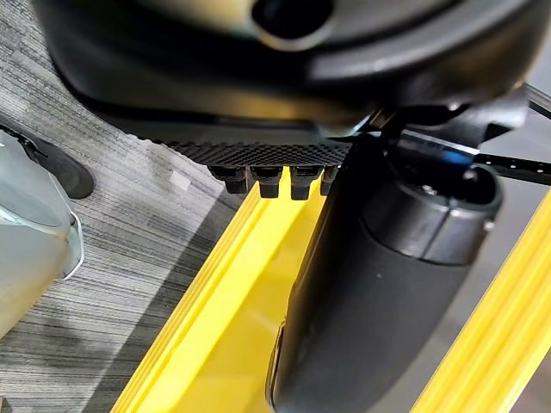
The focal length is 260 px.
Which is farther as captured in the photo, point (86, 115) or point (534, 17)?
point (86, 115)

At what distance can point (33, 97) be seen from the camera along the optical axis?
41.6 cm

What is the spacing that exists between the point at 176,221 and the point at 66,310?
26.8cm

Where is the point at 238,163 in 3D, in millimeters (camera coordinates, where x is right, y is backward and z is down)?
(-18, -92, -19)

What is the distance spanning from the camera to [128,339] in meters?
0.610

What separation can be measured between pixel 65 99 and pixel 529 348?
676 mm

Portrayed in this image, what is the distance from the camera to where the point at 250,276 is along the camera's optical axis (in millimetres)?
514

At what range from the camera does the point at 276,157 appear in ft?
0.273

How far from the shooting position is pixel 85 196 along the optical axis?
1.606 ft

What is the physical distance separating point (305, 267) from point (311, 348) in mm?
25

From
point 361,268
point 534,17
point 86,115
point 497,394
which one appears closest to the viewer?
point 534,17

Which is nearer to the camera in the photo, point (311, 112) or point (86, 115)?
point (311, 112)

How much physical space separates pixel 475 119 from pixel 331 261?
42 millimetres

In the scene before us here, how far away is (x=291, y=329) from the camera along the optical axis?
0.283ft

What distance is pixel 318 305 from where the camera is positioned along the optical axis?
0.237 feet

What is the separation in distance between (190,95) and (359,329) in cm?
6.9

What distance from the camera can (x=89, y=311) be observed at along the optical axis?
0.547 meters

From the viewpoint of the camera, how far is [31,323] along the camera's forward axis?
49.1cm

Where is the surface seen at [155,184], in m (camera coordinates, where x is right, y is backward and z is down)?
(-0.279, -0.551, -0.069)

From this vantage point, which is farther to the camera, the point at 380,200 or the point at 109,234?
the point at 109,234

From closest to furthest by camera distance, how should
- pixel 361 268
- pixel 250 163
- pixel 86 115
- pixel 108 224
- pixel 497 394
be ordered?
pixel 361 268 → pixel 250 163 → pixel 497 394 → pixel 86 115 → pixel 108 224

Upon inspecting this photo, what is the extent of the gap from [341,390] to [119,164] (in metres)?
0.565

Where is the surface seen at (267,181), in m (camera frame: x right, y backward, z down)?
(-0.012, -0.148, -0.021)
